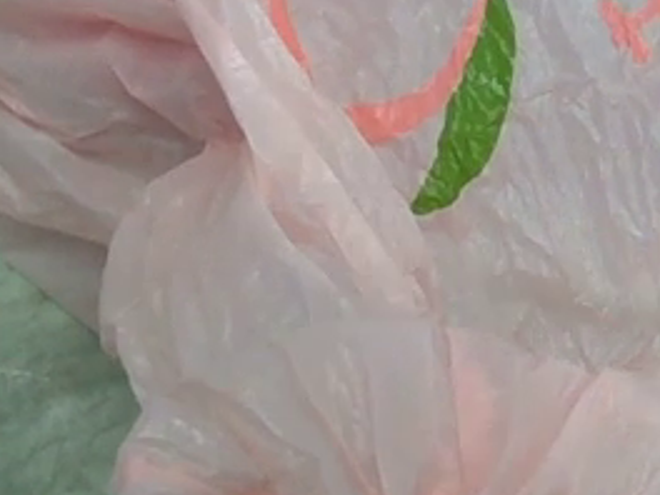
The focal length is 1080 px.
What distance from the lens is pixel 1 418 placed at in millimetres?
276

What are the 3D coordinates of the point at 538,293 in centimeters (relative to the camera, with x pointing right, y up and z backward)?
(3.6, -0.8, -18.5)

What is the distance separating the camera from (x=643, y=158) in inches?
7.38

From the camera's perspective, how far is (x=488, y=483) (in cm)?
9.7

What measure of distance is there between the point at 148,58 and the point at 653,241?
4.67 inches

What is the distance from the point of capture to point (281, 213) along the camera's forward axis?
0.159m

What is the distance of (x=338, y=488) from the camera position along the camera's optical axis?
0.318ft

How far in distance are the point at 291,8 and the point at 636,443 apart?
11.2cm

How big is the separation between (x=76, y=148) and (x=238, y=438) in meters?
0.173

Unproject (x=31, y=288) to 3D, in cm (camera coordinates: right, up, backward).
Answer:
(-7.4, -1.1, -28.6)

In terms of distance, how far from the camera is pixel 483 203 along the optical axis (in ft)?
0.617

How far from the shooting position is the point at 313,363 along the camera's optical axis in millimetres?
106

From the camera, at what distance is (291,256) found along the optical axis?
153 mm

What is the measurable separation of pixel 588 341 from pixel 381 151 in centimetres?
4.8

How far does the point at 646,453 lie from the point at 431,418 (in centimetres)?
2.4

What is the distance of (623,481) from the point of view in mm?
104

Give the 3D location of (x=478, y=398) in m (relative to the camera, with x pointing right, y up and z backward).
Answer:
(0.014, -0.015, -0.103)
